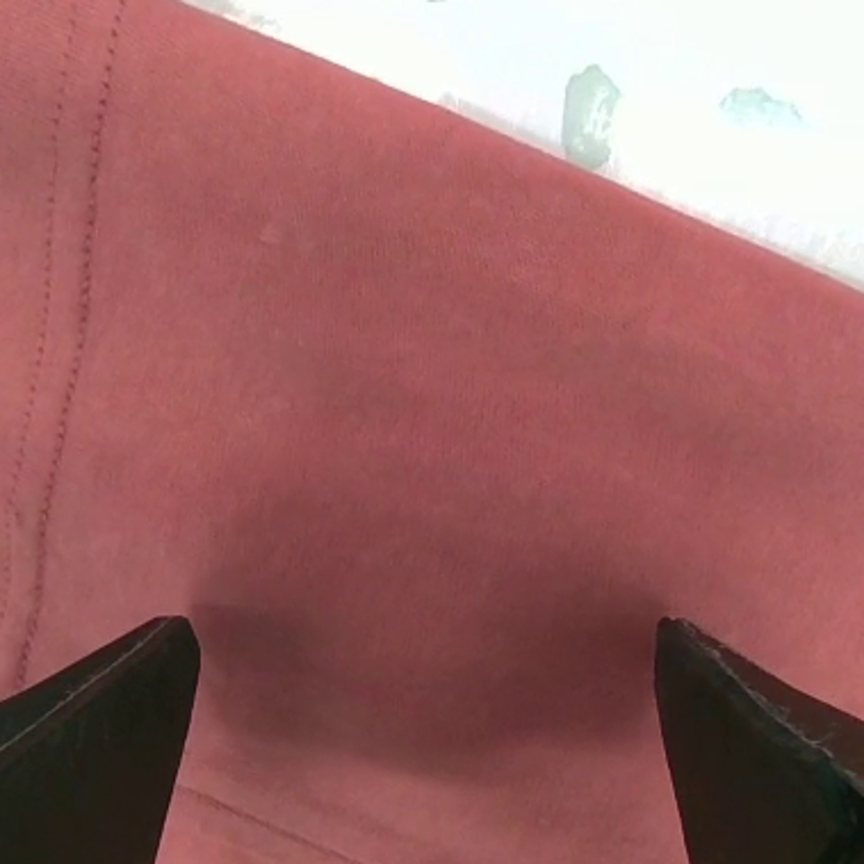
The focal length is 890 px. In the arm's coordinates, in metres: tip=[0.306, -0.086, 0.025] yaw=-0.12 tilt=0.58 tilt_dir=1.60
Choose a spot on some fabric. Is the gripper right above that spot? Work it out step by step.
Fabric: at (276, 356)
Where the gripper would land: (429, 612)
Gap right in the picture ≈ -0.026 m
Gap up in the picture ≈ 0.045 m
Picture right, in the arm's axes = (cos(yaw), sin(yaw)) = (cos(-0.12), sin(-0.12)) = (0.993, -0.120)
Picture up, in the arm's axes = (-sin(yaw), cos(yaw)) = (0.120, 0.993)
Move = gap right × picture right + gap up × picture up = -0.026 × (0.993, -0.120) + 0.045 × (0.120, 0.993) = (-0.020, 0.048) m
Goal = tip + move = (0.306, -0.086) + (-0.020, 0.048) = (0.286, -0.038) m
Length of the move = √((-0.020)² + 0.048²) = 0.052 m
Lined up (within 0.02 m)? 0.052 ≥ 0.02, so no
